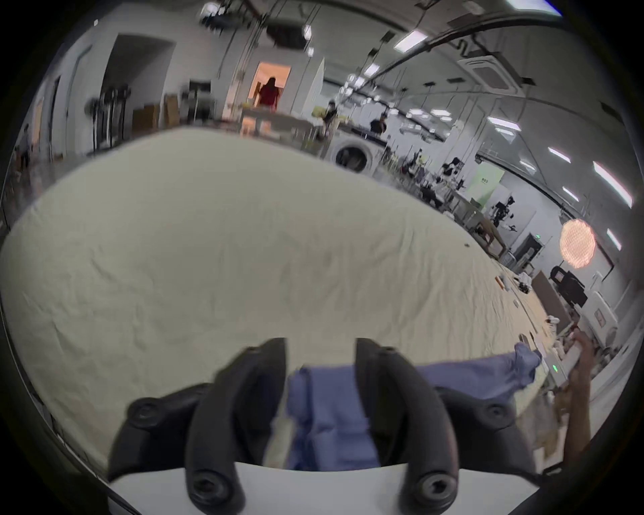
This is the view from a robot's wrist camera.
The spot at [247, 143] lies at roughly 28.7 inches from the camera.
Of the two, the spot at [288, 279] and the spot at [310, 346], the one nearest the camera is the spot at [310, 346].
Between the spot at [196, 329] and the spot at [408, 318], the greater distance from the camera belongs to the spot at [408, 318].
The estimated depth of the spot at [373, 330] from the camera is 9.5 inches.
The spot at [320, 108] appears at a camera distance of 224.1 inches.
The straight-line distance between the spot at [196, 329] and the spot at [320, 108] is 311.8 inches.
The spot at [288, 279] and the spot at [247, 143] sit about 31.0 inches from each other.
